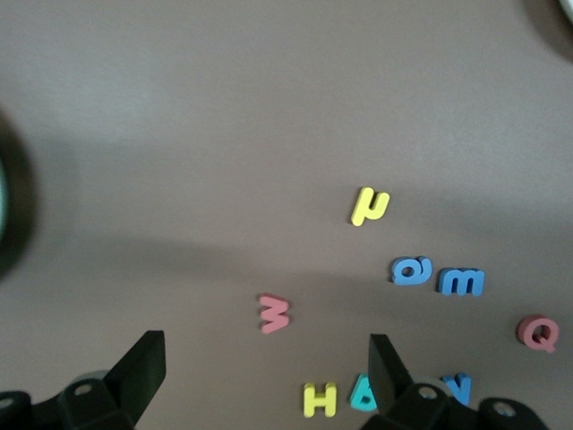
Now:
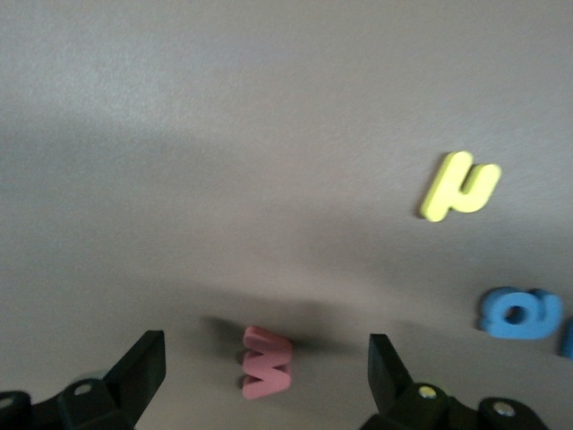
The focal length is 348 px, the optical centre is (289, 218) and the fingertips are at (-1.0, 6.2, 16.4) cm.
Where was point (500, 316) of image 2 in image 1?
[400, 273]
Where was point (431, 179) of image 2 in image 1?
[354, 202]
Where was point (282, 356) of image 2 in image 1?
[282, 307]
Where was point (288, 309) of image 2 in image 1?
[282, 278]
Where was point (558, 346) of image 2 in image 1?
[434, 286]
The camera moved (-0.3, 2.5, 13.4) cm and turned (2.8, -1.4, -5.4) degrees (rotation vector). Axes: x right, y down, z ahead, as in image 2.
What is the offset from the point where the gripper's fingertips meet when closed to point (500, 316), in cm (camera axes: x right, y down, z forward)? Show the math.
In image 1: (400, 273)
Lens distortion: small
With the camera's turn undone = (400, 273) rotated by (-2.8, 1.4, 5.4) degrees = (404, 302)
Disparity in x = 404 − 500 = -96 px
Pixels from centre = 404 − 289 = 115 px
Depth = (focal length × move right − pixels from centre × move ahead) / disparity = (348 × (-0.3) − 115 × 13.4) / (-96) = (-104.4 − 1541) / (-96) = -1645.4 / (-96) = 17.1 cm
Right of the camera ≈ 10.5 cm
Down from the camera ≈ 4.9 cm
Offset = (right, down, depth) − fingertips = (10.5, 4.9, 17.1) − (-1.0, 6.2, 16.4) = (11.5, -1.3, 0.7) cm
Between the fingers? no
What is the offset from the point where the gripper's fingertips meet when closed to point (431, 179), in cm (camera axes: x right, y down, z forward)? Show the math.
In image 1: (354, 202)
Lens distortion: small
With the camera's turn undone = (354, 202) rotated by (-2.8, 1.4, 5.4) degrees = (363, 226)
Disparity in x = 363 − 431 = -68 px
Pixels from centre = 363 − 289 = 74 px
Depth = (focal length × move right − pixels from centre × move ahead) / disparity = (348 × (-0.3) − 74 × 13.4) / (-68) = (-104.4 − 991.6) / (-68) = -1096 / (-68) = 16.1 cm
Right of the camera = (x − centre x) × depth / focal length = (431 − 289) × 16.1 / 348 = 6.6 cm
Down from the camera = (y − centre y) × depth / focal length = (179 − 218) × 16.1 / 348 = -1.8 cm
Offset = (right, down, depth) − fingertips = (6.6, -1.8, 16.1) − (-1.0, 6.2, 16.4) = (7.6, -8.0, -0.3) cm
Between the fingers? no
